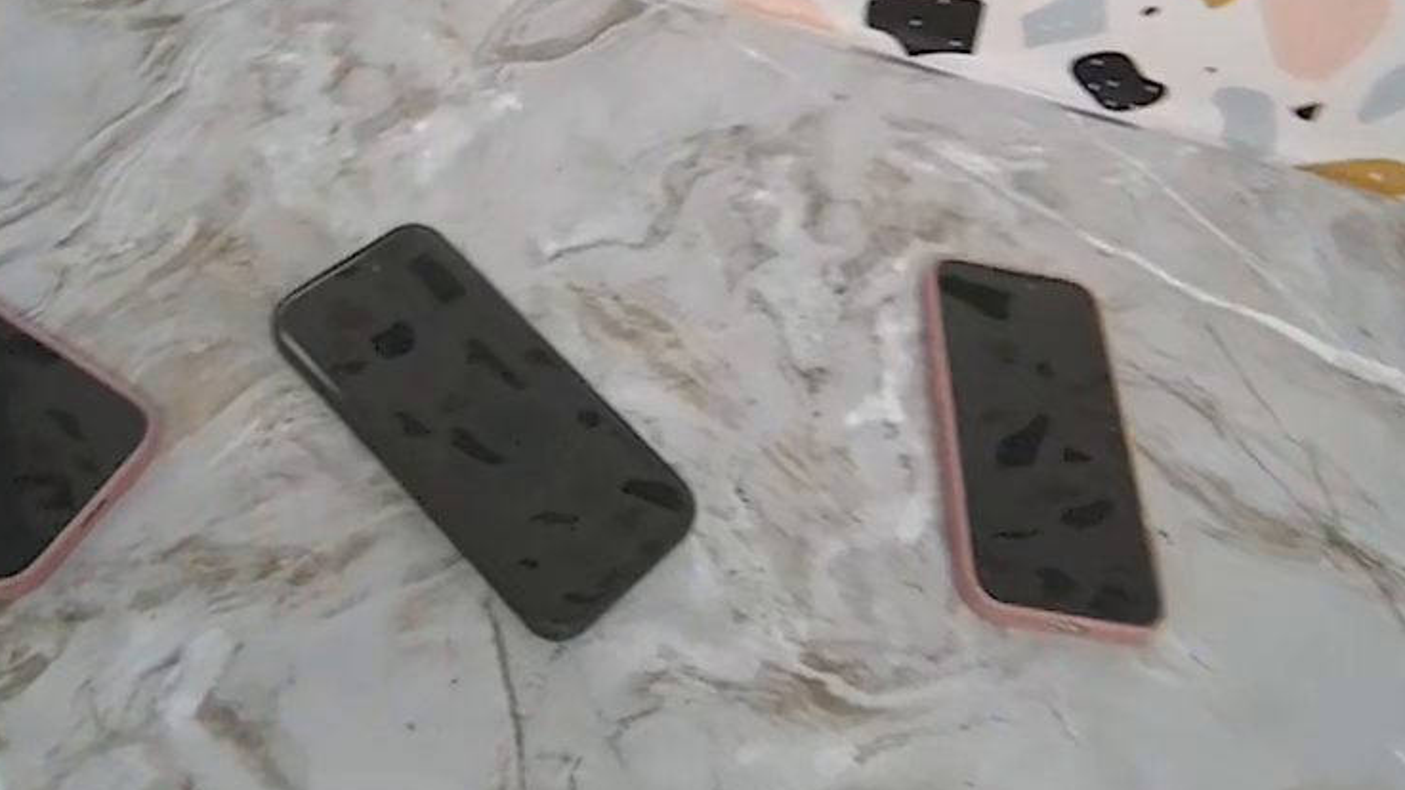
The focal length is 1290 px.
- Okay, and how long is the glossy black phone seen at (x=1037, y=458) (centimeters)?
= 14.1
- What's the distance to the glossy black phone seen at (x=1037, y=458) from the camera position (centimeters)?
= 47.0
